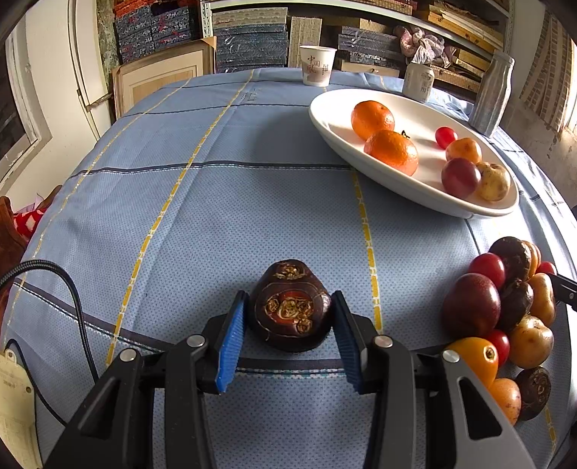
Question: From this vantage point, how far off is the spot at (450, 253)?
1) 10.1 centimetres 2) 14.7 centimetres 3) 6.9 centimetres
Answer: 2

Question: What's the z-distance of the spot at (175, 146) from the camera?
1) 130.5 centimetres 2) 23.1 centimetres 3) 73.3 centimetres 4) 41.2 centimetres
Answer: 2

Question: Find the depth of the spot at (241, 389).
1) 1.4 centimetres 2) 2.7 centimetres 3) 5.1 centimetres 4) 9.5 centimetres
Answer: 4

Question: By how much does the camera's distance to the spot at (419, 135) exceed its distance to the spot at (235, 218)?
1) 9.3 centimetres 2) 6.5 centimetres 3) 4.5 centimetres
Answer: 1

Question: Determine whether the spot at (271, 41) or the spot at (338, 243) is closer to the camera.
1) the spot at (338, 243) 2) the spot at (271, 41)
Answer: 1

Question: what is distance between the spot at (419, 135) and the spot at (241, 389)
1) 33.3 centimetres 2) 61.2 centimetres 3) 112.5 centimetres 4) 18.1 centimetres
Answer: 1

